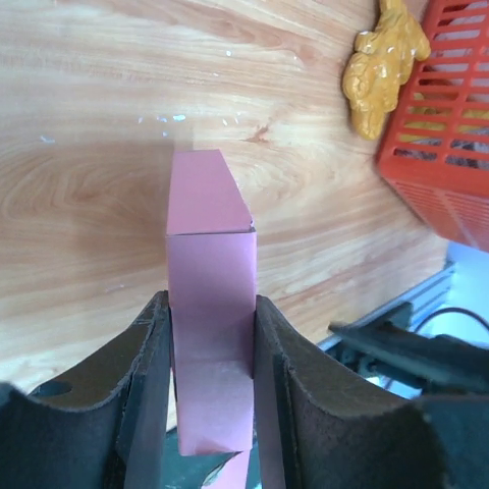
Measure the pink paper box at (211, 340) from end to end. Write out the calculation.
Actual size ≈ 12.5 cm
Endpoints: (211, 151), (211, 452)
Size in the image = 452 − 151 = 301 px
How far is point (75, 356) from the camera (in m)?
0.237
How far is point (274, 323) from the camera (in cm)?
11.3
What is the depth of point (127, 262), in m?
0.247
